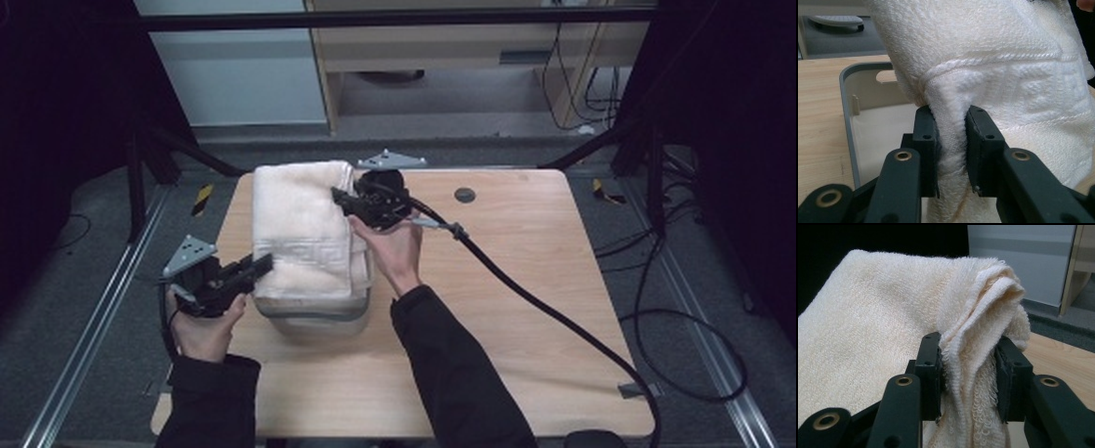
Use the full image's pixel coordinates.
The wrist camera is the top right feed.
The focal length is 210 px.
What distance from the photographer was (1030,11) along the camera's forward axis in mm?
144

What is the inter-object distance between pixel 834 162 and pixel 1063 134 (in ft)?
0.89

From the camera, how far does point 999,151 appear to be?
3.04 inches

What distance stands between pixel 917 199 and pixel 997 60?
0.258 feet

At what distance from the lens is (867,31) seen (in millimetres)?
1788

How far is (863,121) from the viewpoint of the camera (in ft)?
1.10

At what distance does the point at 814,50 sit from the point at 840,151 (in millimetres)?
1473

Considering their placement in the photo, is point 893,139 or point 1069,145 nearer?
point 1069,145

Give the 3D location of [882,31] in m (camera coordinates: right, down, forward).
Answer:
(-0.028, -0.034, 0.089)

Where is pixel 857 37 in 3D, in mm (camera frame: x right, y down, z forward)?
(-735, -607, 1679)

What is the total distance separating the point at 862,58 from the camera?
474 millimetres

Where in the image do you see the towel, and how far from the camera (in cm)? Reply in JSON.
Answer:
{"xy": [994, 81], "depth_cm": 10.6}

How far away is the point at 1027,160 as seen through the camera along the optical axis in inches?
2.76

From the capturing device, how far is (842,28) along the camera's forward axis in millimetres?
1733

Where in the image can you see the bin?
(849, 114)

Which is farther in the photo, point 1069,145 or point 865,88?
point 865,88

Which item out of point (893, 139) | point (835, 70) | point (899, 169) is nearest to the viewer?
point (899, 169)

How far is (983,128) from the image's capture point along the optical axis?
82mm

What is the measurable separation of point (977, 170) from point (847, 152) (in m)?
0.27
